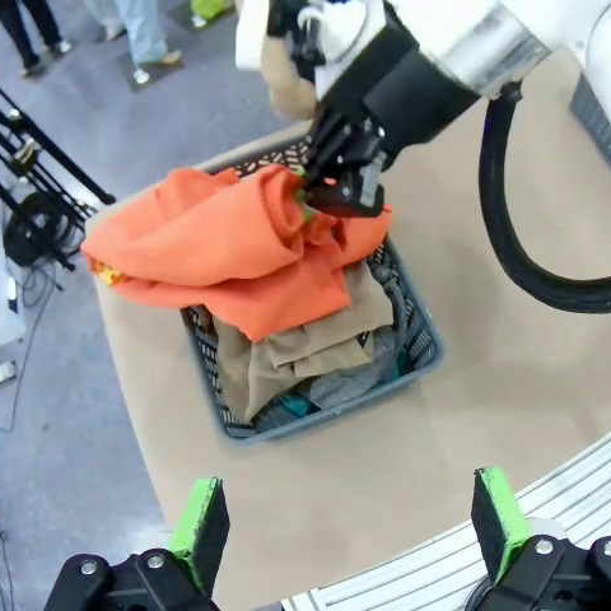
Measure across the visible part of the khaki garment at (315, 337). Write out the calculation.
Actual span ~ 17.7 cm
Edge pixels: (218, 375), (391, 308)
Apparent span = sqrt((391 - 218)**2 + (375 - 308)**2) = 186 px
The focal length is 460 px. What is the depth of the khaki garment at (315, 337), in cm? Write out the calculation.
Distance from the camera = focal length * actual span / apparent span = 460 * 17.7 / 186 = 43.8 cm
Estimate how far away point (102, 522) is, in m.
1.308
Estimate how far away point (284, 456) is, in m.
0.520
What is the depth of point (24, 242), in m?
1.565
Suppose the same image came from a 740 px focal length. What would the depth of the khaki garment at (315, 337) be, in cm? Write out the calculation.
Distance from the camera = focal length * actual span / apparent span = 740 * 17.7 / 186 = 70.4 cm
